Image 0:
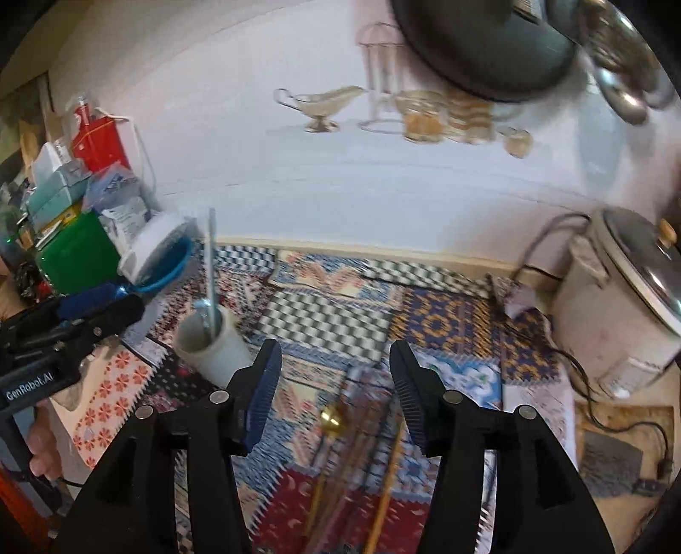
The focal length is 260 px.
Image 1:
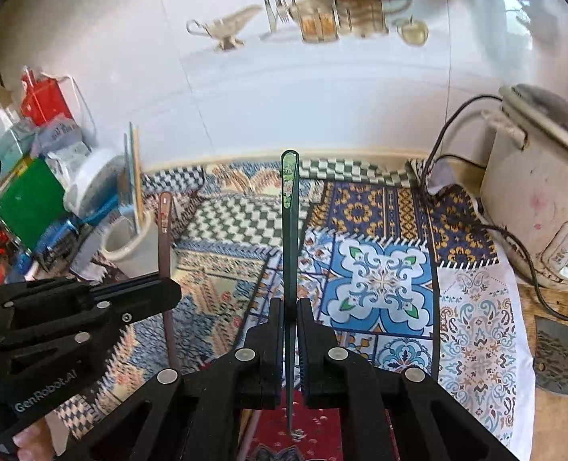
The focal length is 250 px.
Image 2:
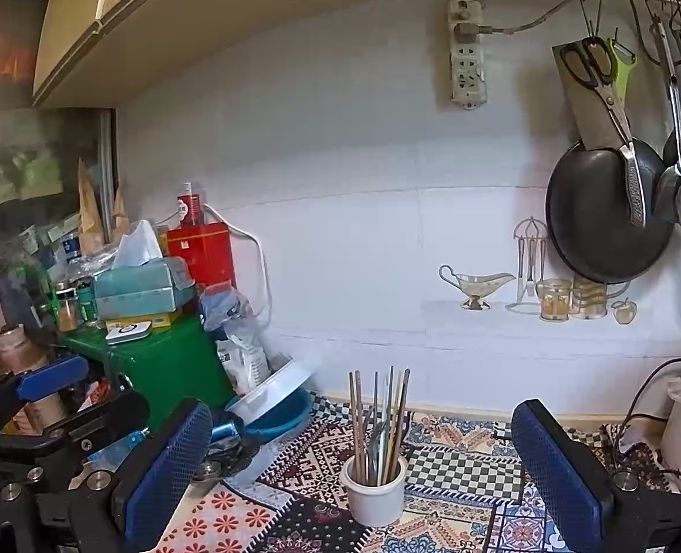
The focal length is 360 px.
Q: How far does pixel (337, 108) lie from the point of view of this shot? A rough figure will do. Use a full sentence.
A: The estimated depth of pixel (337, 108) from the camera is 63 cm.
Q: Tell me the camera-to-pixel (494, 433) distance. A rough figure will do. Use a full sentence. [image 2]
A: Pixel (494, 433) lies at roughly 59 cm from the camera.
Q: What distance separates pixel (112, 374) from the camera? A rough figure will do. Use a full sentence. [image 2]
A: The depth of pixel (112, 374) is 56 cm.
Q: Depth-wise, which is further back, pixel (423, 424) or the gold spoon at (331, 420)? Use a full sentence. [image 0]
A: Checking pixel (423, 424) against the gold spoon at (331, 420), the farther from the camera turns out to be the gold spoon at (331, 420).
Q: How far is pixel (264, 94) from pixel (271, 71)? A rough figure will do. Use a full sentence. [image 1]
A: The distance separating pixel (264, 94) and pixel (271, 71) is roughly 5 cm.
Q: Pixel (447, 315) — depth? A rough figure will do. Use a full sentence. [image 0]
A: The range from the camera to pixel (447, 315) is 39 cm.
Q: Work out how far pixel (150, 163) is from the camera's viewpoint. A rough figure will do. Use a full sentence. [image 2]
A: Measured from the camera, pixel (150, 163) is 86 cm away.
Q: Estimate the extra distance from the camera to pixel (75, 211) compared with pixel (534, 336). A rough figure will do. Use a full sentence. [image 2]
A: The depth of pixel (75, 211) exceeds that of pixel (534, 336) by 29 cm.
